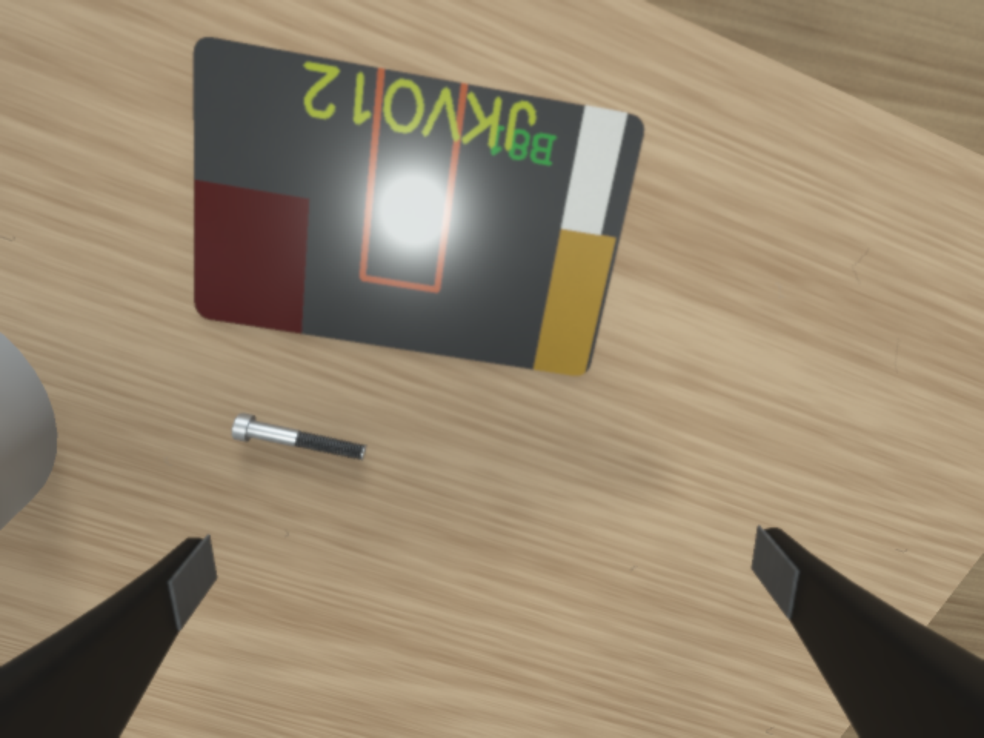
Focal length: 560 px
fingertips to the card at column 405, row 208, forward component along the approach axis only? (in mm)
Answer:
22 millimeters
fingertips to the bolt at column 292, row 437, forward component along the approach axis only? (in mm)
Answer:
19 millimeters
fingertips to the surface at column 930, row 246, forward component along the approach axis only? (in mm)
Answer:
22 millimeters
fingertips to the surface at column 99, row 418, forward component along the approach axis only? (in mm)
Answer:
25 millimeters
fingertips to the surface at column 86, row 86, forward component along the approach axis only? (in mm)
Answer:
23 millimeters
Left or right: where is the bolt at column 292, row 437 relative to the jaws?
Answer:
left
